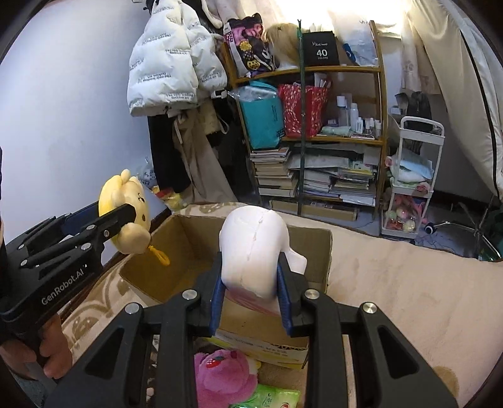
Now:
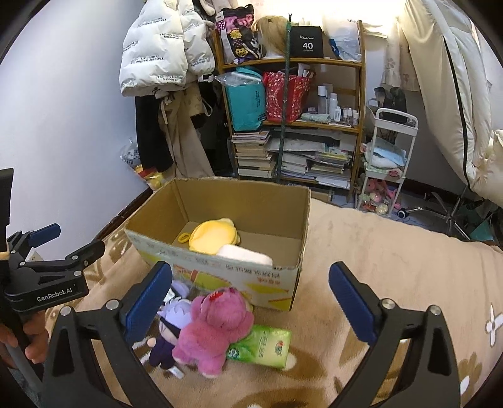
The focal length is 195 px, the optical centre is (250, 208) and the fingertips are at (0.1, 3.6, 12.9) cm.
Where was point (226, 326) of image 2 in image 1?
[224, 391]
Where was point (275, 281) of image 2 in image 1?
[282, 354]
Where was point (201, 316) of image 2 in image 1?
[198, 379]
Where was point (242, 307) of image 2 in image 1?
[244, 373]
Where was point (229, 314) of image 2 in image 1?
[227, 382]
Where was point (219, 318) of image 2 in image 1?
[216, 384]
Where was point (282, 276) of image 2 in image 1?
[290, 353]
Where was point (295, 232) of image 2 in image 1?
[316, 275]
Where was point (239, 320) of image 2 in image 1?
[238, 386]
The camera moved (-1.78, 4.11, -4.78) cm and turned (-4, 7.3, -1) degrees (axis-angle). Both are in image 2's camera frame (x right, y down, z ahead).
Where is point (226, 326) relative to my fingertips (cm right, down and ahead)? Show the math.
Same point in image 1: (224, 391)
Lens distortion: too large to triangulate
Depth by eye ≈ 17.8 cm
Right of the camera ≈ -2.6 cm
Down from the camera ≈ 12.5 cm
From the fingertips = (right, down, depth) - fingertips = (-2.6, 12.5, 17.8) - (0.1, 3.6, 12.9) = (-2.7, 8.9, 4.9) cm
Between the fingers? no
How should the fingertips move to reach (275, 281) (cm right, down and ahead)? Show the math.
Same point in image 1: (282, 354)
Lens distortion: too large to triangulate
Depth by eye ≈ 18.8 cm
Right of the camera ≈ 2.6 cm
Down from the camera ≈ 7.4 cm
From the fingertips = (right, down, depth) - fingertips = (2.6, 7.4, 18.8) - (0.1, 3.6, 12.9) = (2.5, 3.8, 5.9) cm
Between the fingers? no
